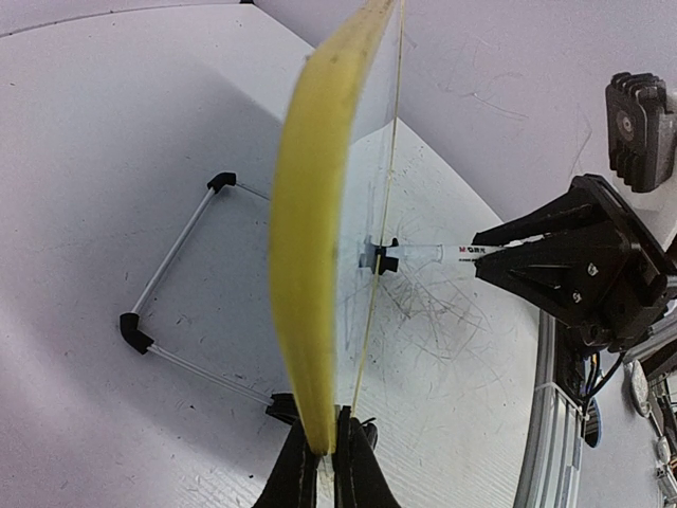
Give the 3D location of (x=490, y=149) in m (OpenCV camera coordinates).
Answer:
(0.266, -0.162, 0.542)

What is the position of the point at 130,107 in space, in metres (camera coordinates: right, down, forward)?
(-0.180, -0.127, 0.276)

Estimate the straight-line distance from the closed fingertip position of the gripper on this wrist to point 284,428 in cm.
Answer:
12.7

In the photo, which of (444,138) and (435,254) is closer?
(435,254)

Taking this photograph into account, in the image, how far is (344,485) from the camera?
0.209 feet

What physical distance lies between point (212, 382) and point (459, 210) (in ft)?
1.33

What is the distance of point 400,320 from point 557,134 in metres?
0.42

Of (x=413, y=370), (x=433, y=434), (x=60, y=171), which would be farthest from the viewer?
(x=413, y=370)

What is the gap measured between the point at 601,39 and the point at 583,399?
0.52m

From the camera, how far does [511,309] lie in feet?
1.38

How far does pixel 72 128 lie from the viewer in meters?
0.23

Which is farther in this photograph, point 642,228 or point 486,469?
point 486,469

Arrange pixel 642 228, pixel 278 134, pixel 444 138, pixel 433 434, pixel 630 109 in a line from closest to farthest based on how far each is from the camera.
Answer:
pixel 630 109
pixel 642 228
pixel 433 434
pixel 278 134
pixel 444 138

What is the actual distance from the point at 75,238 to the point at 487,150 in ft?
1.88

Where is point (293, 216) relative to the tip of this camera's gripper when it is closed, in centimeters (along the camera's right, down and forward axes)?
(-0.4, -5.5, -5.4)

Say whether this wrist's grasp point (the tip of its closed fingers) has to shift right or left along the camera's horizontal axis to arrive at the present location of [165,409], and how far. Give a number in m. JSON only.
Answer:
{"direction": "left", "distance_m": 0.091}

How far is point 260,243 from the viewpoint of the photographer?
10.73 inches

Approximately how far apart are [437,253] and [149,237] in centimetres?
18.4

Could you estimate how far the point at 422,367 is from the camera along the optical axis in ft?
0.95

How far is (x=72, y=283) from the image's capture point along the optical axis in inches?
7.03

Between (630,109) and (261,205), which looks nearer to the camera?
(630,109)

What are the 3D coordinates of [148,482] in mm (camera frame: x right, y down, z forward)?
(-95, 123, 145)

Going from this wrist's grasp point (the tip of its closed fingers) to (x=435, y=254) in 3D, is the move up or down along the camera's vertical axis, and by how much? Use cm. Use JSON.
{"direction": "up", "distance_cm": 4.8}

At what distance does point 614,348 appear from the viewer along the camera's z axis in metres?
0.16

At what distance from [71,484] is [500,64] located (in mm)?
665

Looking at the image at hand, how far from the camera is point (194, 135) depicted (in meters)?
0.30

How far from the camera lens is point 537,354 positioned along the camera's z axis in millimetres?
408
